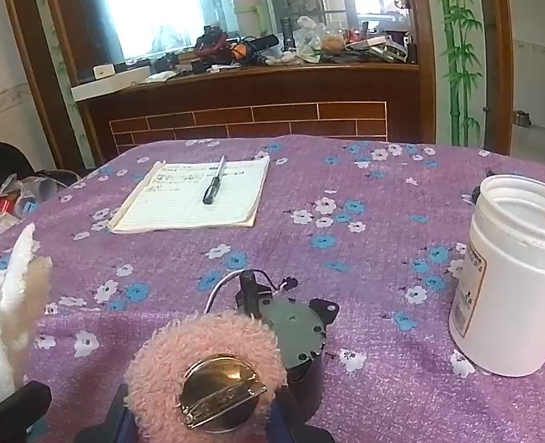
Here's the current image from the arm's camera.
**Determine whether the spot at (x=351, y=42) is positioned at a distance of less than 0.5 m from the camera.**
no

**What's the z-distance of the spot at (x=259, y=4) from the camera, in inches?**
46.0 in

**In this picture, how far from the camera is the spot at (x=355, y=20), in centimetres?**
111.3 cm

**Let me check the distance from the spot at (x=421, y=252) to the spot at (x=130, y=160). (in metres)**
0.526 m

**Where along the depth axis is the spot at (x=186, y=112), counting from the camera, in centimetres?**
121.9 cm

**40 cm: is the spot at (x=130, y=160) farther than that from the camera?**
yes

